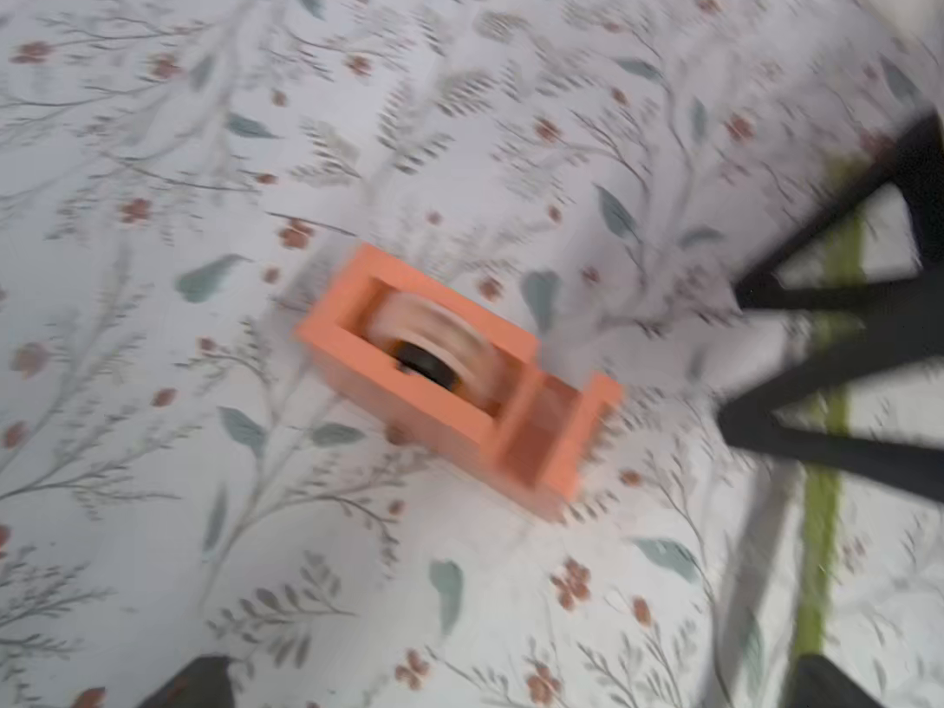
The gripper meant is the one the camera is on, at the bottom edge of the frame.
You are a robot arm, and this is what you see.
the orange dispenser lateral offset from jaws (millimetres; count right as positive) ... -19
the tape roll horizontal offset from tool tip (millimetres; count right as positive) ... -37
